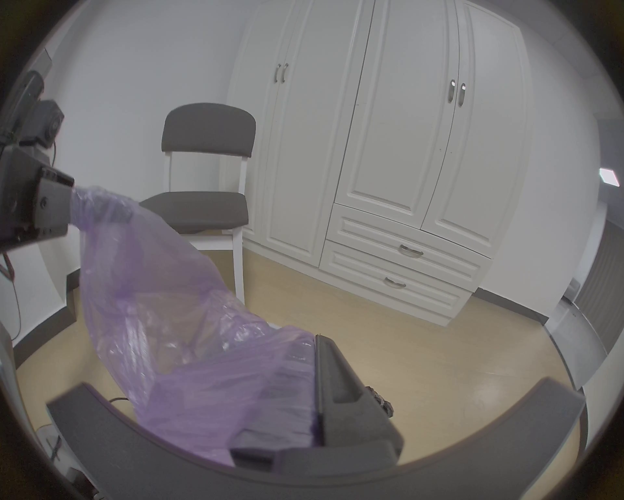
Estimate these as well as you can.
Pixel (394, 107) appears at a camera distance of 50.0 centimetres.
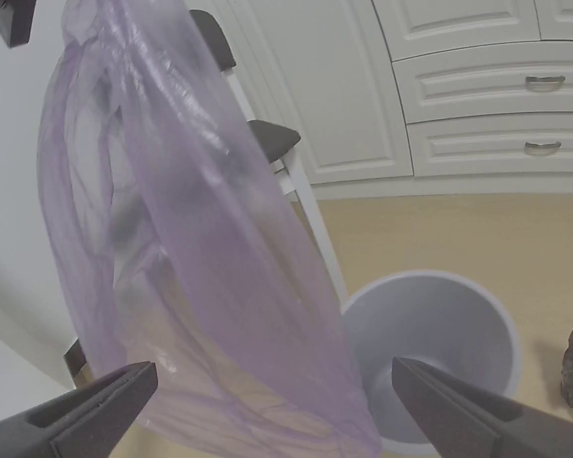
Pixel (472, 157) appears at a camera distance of 65.6 centimetres.
